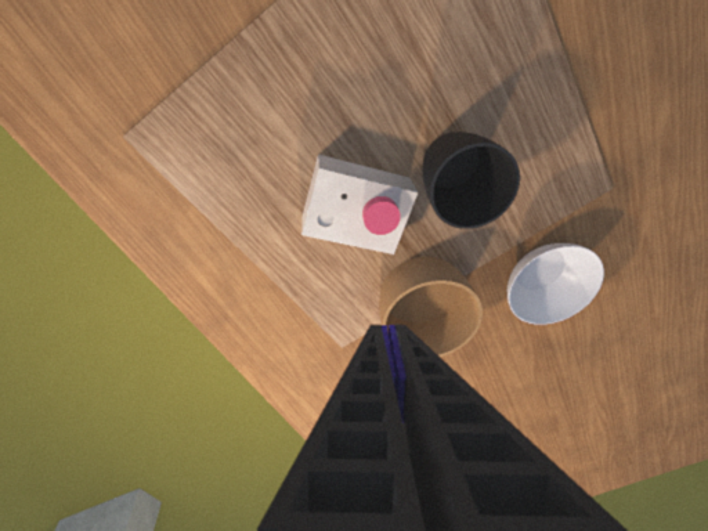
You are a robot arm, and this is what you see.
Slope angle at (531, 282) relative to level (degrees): 2 deg
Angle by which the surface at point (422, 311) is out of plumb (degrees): 90 deg
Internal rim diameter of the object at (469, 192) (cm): 7.5 cm
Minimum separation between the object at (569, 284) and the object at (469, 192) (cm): 9.7 cm
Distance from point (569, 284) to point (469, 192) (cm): 19.7 cm
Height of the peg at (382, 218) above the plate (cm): 1.3 cm
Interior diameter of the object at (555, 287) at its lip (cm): 10.8 cm
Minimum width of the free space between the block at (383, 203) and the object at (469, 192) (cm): 0.7 cm
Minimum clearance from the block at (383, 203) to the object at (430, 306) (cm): 3.5 cm
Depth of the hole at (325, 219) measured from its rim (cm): 0.4 cm
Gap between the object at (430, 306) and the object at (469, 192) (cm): 6.9 cm
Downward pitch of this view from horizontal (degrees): 57 deg
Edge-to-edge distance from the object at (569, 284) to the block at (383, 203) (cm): 14.4 cm
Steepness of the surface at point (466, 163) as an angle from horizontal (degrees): 0 deg
